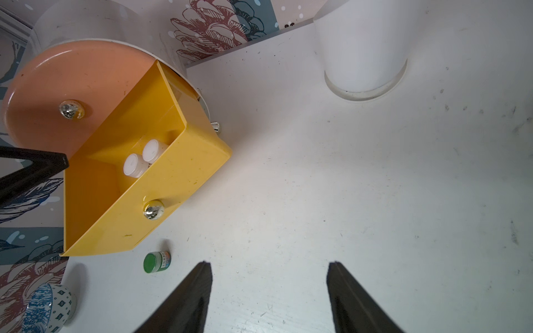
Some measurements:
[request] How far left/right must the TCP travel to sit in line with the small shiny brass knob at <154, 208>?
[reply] 138 mm left
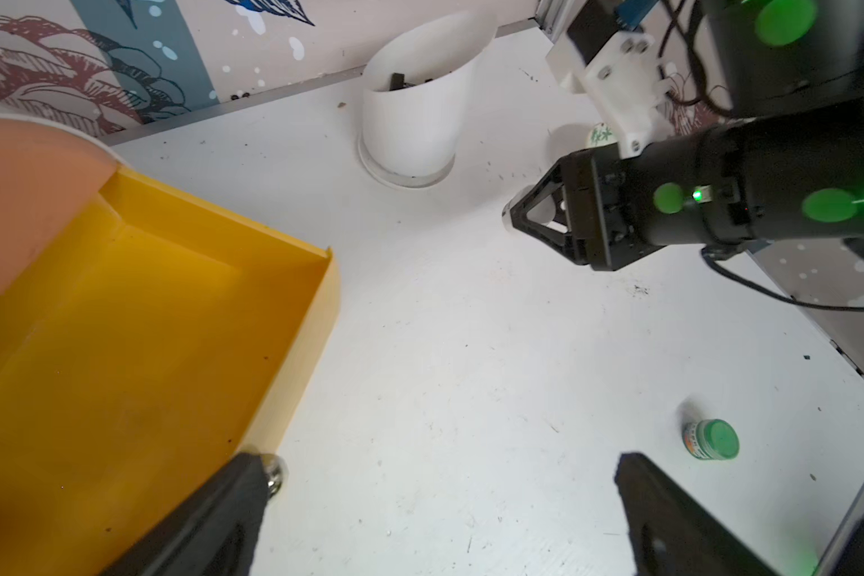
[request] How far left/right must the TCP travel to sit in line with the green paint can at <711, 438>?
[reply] 254 mm right
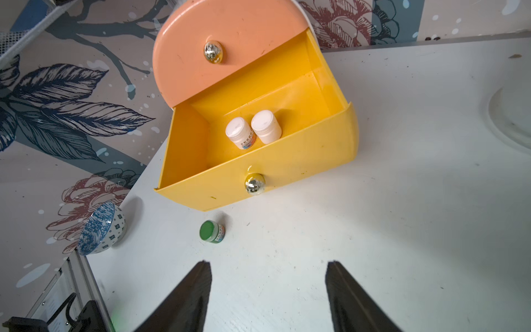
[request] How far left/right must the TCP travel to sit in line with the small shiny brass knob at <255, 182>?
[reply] 13 mm left
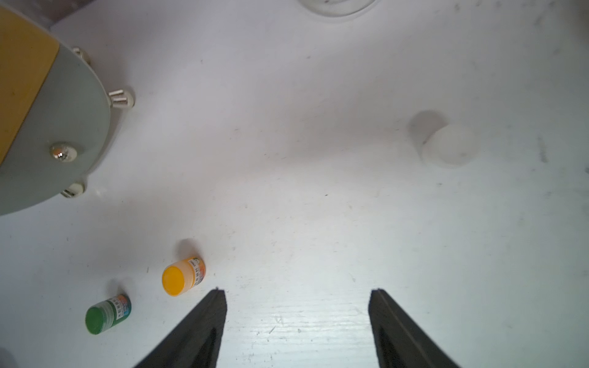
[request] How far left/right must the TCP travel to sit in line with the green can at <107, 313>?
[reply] 240 mm left
